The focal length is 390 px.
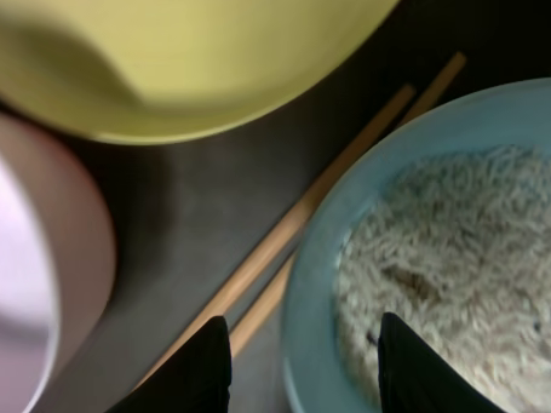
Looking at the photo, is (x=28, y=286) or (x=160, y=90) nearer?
(x=160, y=90)

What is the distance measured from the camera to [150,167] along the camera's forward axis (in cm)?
15.1

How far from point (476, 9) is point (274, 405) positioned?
15.9cm

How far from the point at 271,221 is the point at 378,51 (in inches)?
2.69

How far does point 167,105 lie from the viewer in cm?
14.0

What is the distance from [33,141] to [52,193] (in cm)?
2.5

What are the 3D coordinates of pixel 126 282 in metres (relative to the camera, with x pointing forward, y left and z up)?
(0.162, 0.060, -0.031)

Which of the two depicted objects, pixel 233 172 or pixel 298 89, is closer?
pixel 298 89

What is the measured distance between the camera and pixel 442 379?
0.062 meters

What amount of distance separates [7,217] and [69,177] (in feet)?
0.166

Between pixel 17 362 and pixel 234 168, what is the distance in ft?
0.389

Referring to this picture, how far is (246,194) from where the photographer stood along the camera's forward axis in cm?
14.4

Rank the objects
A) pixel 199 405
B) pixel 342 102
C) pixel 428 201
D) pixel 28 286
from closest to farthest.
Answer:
1. pixel 199 405
2. pixel 428 201
3. pixel 342 102
4. pixel 28 286

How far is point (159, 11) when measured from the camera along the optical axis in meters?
0.138

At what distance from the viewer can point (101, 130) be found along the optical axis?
137 millimetres

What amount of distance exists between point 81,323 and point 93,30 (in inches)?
4.08

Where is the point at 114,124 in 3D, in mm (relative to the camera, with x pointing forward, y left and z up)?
(138, 55, 28)

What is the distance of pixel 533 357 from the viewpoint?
11.6cm

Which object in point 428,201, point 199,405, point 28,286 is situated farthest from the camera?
point 28,286

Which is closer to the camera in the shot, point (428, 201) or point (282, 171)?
point (428, 201)

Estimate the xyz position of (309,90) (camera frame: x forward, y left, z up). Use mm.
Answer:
(133, -12, 40)

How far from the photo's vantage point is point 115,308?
0.542ft

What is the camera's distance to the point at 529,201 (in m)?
0.106
